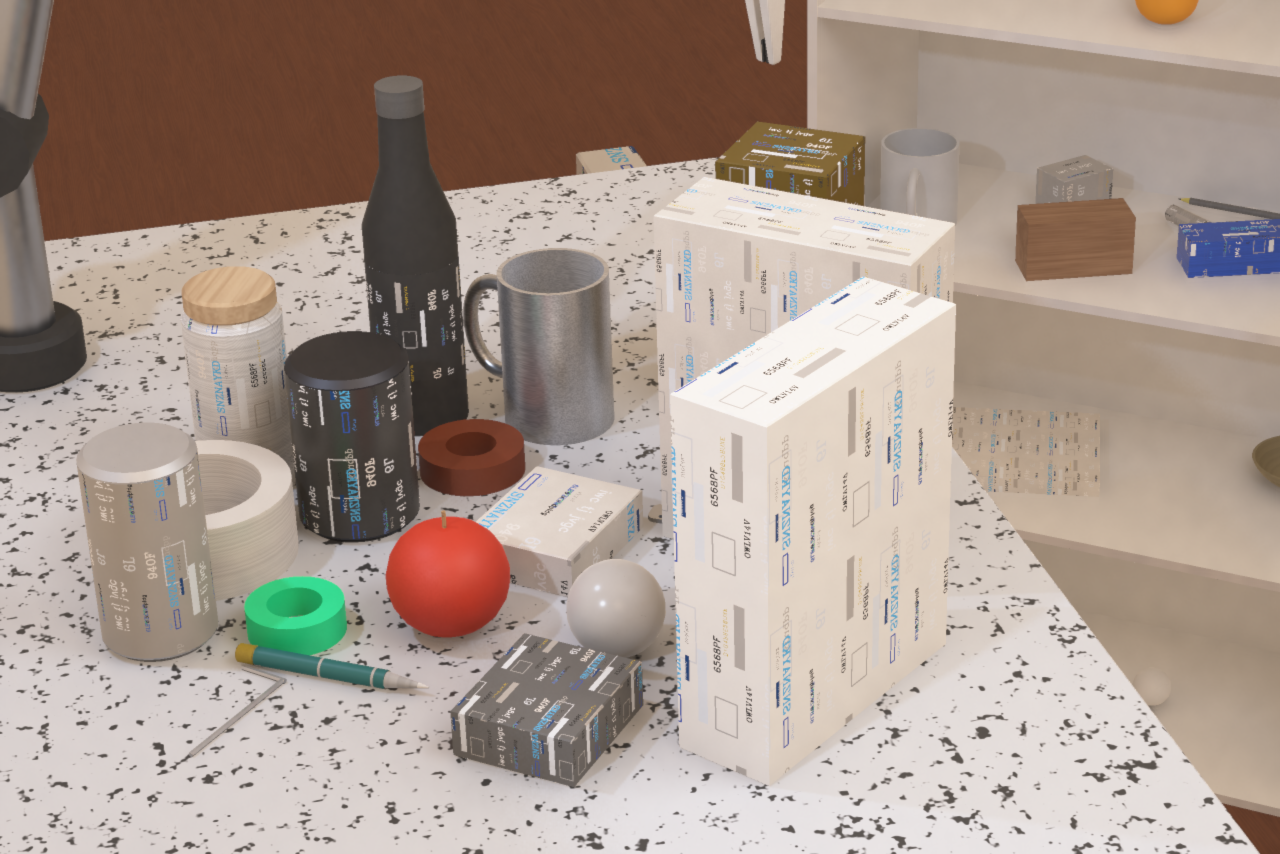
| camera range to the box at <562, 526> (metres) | 1.57 |
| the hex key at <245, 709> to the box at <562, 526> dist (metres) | 0.23 |
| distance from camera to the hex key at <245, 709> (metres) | 1.46 |
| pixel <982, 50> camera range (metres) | 2.93 |
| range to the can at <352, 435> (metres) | 1.58 |
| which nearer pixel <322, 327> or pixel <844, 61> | pixel <322, 327> |
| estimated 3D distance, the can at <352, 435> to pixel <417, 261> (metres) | 0.15 |
